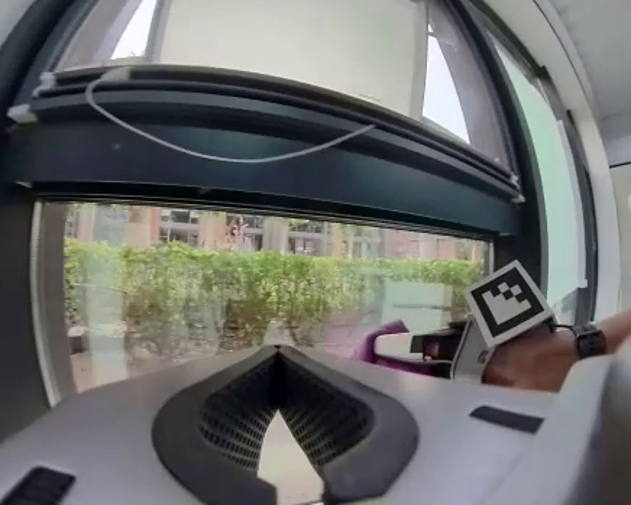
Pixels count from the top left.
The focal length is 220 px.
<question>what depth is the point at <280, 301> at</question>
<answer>~32.6 centimetres</answer>
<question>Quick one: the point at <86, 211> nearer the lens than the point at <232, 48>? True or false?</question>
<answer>true</answer>
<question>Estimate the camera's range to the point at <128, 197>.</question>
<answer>~18.6 centimetres</answer>
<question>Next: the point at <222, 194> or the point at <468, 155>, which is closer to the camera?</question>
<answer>the point at <222, 194></answer>
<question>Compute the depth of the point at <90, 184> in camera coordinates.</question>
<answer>~13.4 centimetres</answer>
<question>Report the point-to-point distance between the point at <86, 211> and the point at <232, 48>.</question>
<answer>~51.2 centimetres</answer>
